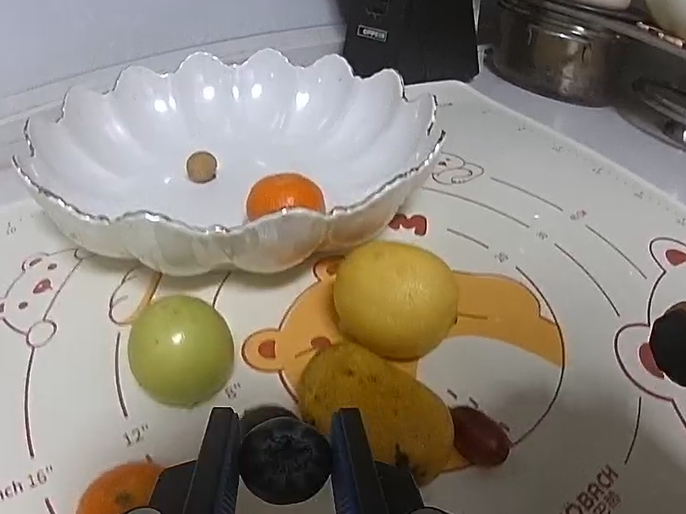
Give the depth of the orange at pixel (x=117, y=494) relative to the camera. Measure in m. 0.159 m
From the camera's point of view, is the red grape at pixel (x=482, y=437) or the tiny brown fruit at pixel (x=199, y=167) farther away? the tiny brown fruit
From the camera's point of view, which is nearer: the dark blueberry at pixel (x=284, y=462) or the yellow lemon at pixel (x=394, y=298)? the dark blueberry
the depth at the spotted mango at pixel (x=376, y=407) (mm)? 189 mm
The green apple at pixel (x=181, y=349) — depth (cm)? 21.4 cm
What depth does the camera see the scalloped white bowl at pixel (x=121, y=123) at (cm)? 40.0 cm
